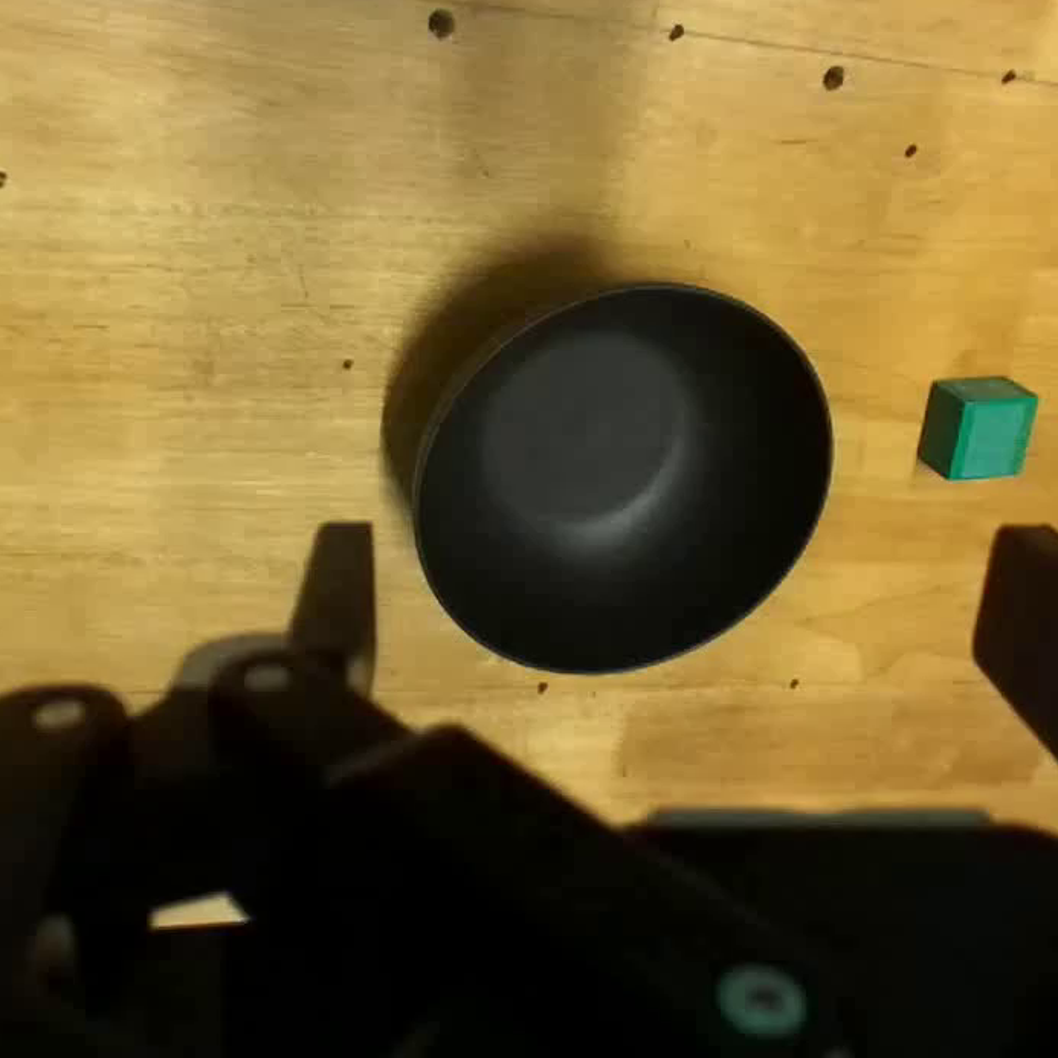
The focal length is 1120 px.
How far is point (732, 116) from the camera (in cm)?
43.2
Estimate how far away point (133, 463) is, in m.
0.447
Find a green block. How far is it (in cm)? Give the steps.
Pixel: (979, 429)
Opposite edges: (925, 419), (1030, 439)
Span in the image = √((1030 - 925)² + (439 - 419)²) = 107 px
True span ≈ 4.6 cm
Distance = focal length × true span / span in the image = 1120 × 4.6 / 107 = 48.1 cm
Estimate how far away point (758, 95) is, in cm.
43.0
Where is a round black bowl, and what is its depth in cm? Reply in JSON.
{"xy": [625, 477], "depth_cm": 48.5}
